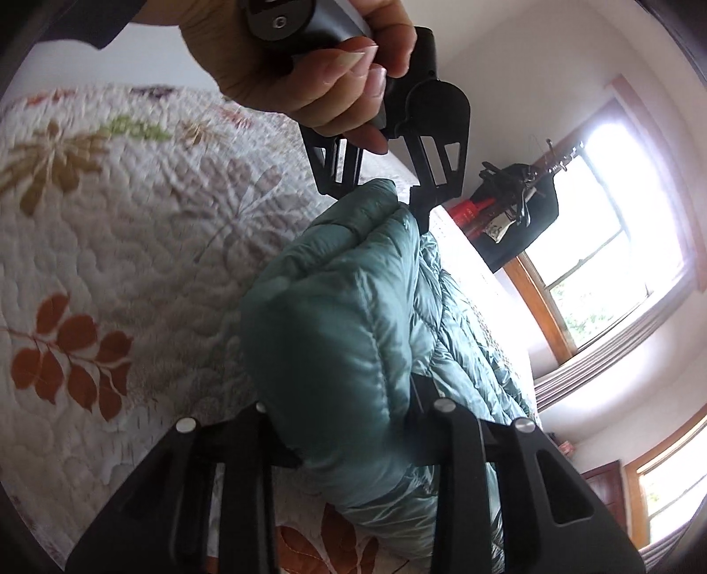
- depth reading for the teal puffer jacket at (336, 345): 0.069 m
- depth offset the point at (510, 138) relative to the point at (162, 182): 1.240 m
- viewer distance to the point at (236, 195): 0.223 m
